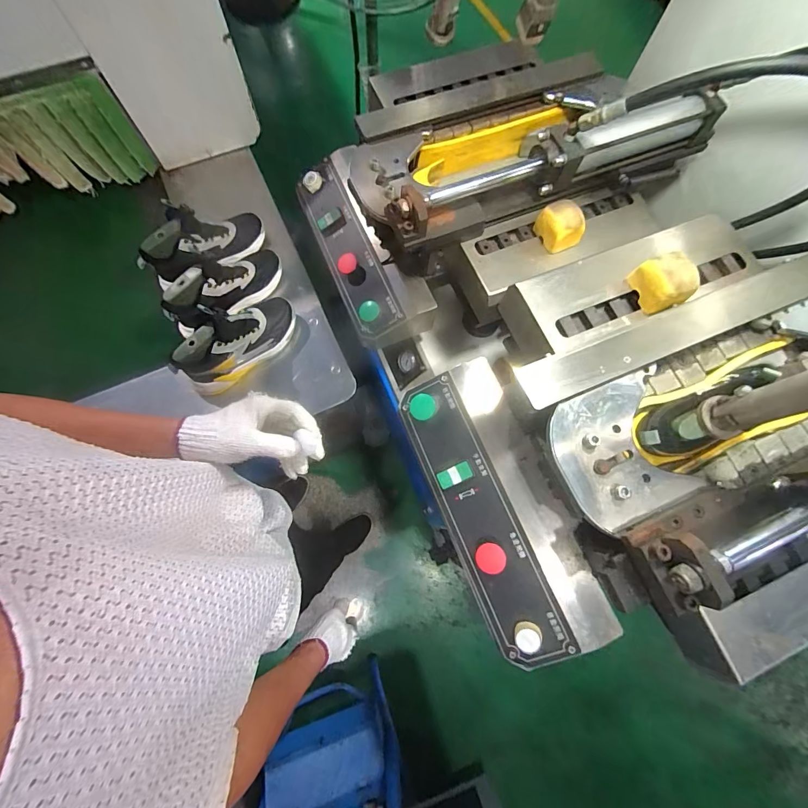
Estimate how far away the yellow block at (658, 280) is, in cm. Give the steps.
Edge pixels: (637, 301), (699, 271)
Actual size ≈ 9.2 cm
Size in the image = √((699 − 637)² + (301 − 271)²) = 69 px
Focal length ≈ 380 px
Depth = focal length × actual size ÷ size in the image = 380 × 9.2 ÷ 69 = 50.7 cm
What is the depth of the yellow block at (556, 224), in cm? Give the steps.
Edge pixels: (535, 234), (583, 212)
Actual size ≈ 8.7 cm
Size in the image = √((583 − 535)² + (234 − 212)²) = 53 px
Depth = focal length × actual size ÷ size in the image = 380 × 8.7 ÷ 53 = 62.4 cm
